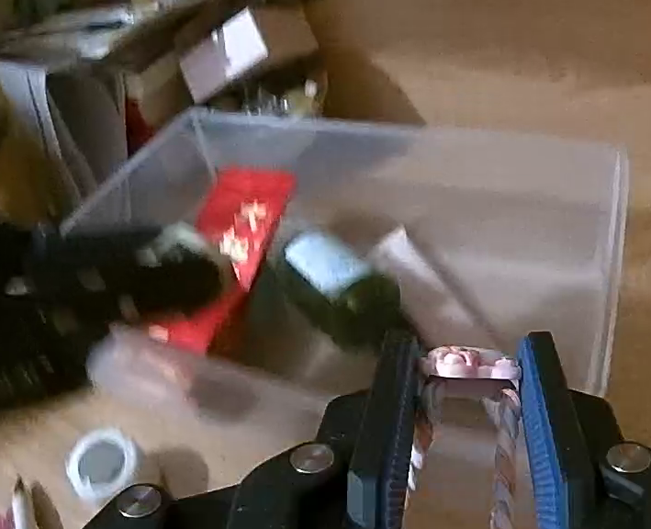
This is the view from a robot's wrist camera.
How far away does the spot at pixel <308, 328> sit from the point where this was shot? Answer in a sentence.

The depth at the spot at pixel <308, 328> is 295 millimeters.

Check whether the distance from the camera to the spot at pixel <547, 465> is below 200 millimeters.

Yes.

Compute the norm of the vector from the spot at pixel <308, 328> to the spot at pixel <529, 181>. Answer in a sentence.

The segment joining the spot at pixel <308, 328> and the spot at pixel <529, 181> has a length of 135 millimeters.

Given the spot at pixel <529, 181> and the spot at pixel <202, 15>, return the one farther from the camera. Answer in a sentence.

Between the spot at pixel <529, 181> and the spot at pixel <202, 15>, the object deeper in the scene is the spot at pixel <202, 15>.

Checking: how far is the spot at pixel <203, 324> from my camera right now? Answer in a sentence.

The depth of the spot at pixel <203, 324> is 264 millimeters.

Let me know the depth of the spot at pixel <249, 462>. Answer in a sentence.

The depth of the spot at pixel <249, 462> is 244 millimeters.

please estimate depth for the spot at pixel <447, 88>
Answer in a sentence.

From the lens, the spot at pixel <447, 88> is about 378 millimeters away.

